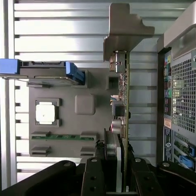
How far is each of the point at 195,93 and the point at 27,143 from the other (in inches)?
14.50

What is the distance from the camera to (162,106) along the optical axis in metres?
0.35

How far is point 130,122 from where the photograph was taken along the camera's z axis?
37.3 cm

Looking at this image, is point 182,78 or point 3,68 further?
point 182,78

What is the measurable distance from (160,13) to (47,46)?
10.68 inches

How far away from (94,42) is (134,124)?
0.21m

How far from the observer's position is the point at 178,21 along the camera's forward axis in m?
0.24

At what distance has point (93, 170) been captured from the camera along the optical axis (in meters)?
0.09

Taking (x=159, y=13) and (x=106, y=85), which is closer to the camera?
(x=106, y=85)

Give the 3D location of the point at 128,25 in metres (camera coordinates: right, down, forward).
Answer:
(0.018, -0.042, 0.092)

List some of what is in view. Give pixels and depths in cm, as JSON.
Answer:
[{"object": "silvery end bracket", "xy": [123, 37], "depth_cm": 9.5}]

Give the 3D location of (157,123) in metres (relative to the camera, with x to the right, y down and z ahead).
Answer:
(0.133, 0.056, 0.351)

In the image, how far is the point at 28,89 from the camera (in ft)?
1.26

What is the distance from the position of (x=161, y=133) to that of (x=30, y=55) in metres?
0.35

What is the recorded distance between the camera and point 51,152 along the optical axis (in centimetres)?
37.8

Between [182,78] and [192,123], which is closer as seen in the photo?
[192,123]

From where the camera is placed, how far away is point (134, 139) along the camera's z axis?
37.2cm

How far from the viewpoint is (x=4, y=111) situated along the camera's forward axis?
38.7 cm
